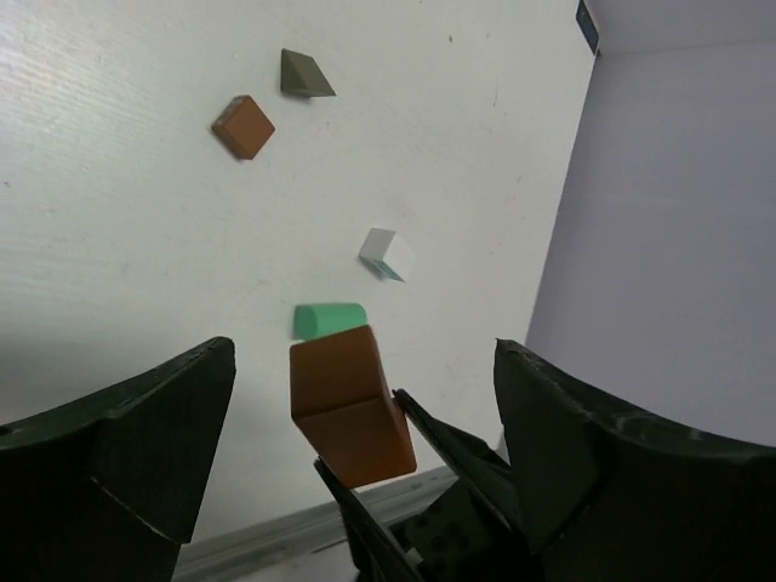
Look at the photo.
[request] Tell me whether the jaws would still fall short of the whitish block at pixel [386, 251] once pushed 40 cm along their axis.
[reply] No.
[request] Does the whitish block at pixel [386, 251] lie on the left-hand or right-hand side of the gripper? Answer in a sentence.
[reply] To center on the whitish block at pixel [386, 251], the arm must translate right.
[request] Lateral shift needed to align the end effector with the mint green block at pixel [319, 320] (centimetres)? Answer in a sentence.
[reply] Centering the tool tip on the mint green block at pixel [319, 320] calls for a sideways translation of 4 cm to the left.
[request] Measure the gap from the fingertips to the brown arch block at pixel [346, 412]. (Unit: centimetres) Reply in plain English.
[reply] Straight-line range from the fingertips to the brown arch block at pixel [346, 412]: 2 cm.
[request] how far away is the mint green block at pixel [319, 320] from the camera in this shot
(Unit: centimetres) Answer in a sentence.
[reply] In this image, the depth of the mint green block at pixel [319, 320] is roughly 39 cm.
